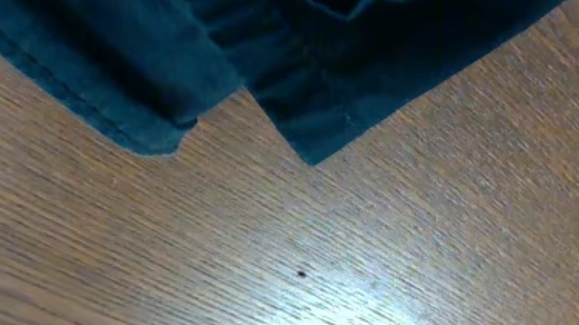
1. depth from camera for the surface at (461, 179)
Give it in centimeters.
15.2
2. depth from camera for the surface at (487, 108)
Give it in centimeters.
14.2
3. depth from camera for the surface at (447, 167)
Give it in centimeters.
14.9
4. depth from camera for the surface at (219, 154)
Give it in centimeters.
13.9
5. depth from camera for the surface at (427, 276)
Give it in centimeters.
16.6
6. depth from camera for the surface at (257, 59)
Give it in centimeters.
8.6
